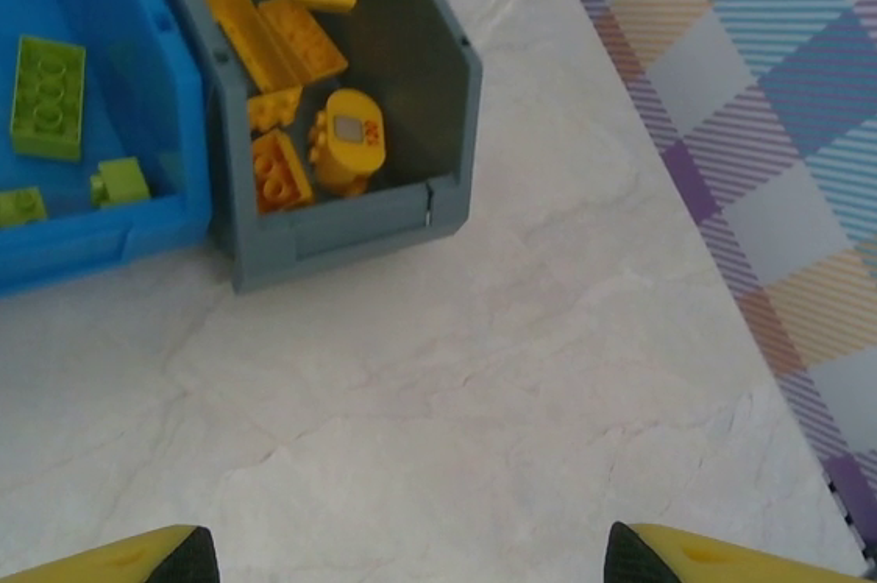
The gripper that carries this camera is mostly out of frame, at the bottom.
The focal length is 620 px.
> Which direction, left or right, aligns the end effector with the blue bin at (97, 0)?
From what I can see, left.
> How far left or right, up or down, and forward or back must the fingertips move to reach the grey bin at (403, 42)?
I'd say 0.002 m left, 0.065 m up and 0.341 m forward.
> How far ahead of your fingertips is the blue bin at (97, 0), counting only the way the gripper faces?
It's 0.281 m.
